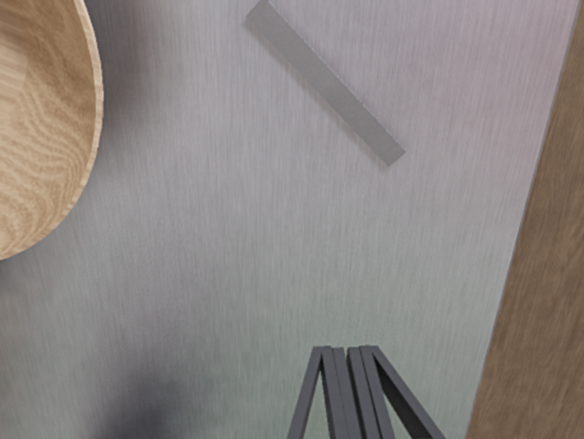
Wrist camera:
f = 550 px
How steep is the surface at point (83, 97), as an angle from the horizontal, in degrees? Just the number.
48
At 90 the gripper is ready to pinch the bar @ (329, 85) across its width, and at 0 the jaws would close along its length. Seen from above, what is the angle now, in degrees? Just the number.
44
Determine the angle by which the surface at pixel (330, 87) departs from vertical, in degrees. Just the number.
90
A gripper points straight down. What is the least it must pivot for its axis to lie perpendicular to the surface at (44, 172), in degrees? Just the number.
45
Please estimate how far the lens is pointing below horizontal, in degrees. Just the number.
63
